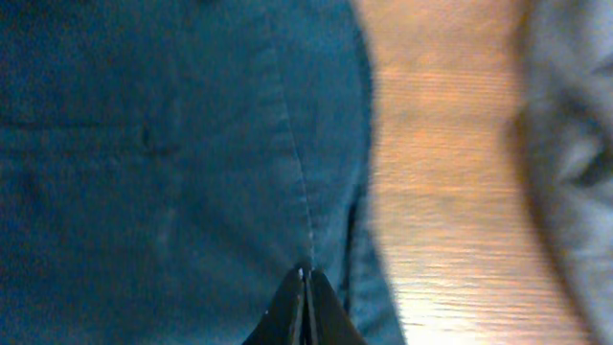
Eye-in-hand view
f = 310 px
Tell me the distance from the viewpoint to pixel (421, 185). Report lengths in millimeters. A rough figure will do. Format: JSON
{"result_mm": 162}

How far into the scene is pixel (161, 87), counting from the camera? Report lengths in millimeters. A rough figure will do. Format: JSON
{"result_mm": 152}

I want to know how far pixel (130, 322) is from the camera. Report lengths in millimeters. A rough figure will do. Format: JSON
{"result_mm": 142}

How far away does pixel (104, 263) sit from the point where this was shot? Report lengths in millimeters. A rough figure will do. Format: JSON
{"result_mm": 144}

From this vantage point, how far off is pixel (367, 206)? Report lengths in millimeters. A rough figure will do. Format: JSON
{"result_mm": 157}

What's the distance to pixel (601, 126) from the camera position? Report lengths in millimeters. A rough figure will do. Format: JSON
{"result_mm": 145}

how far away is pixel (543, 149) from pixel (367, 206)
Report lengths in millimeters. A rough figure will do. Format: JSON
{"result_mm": 97}

